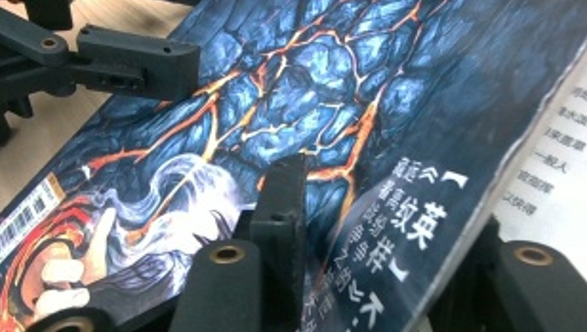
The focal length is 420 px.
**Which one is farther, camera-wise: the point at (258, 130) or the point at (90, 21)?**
the point at (90, 21)

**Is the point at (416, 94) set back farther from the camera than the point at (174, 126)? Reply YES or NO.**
NO

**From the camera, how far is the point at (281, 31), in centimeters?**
15.9 cm

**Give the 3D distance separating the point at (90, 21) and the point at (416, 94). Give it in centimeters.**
21.5 cm

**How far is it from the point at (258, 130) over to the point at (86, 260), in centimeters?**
7.7 cm

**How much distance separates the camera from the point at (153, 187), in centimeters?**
15.2 cm

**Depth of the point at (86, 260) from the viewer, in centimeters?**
15.2 cm

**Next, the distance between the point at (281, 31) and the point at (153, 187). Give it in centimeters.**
7.5 cm

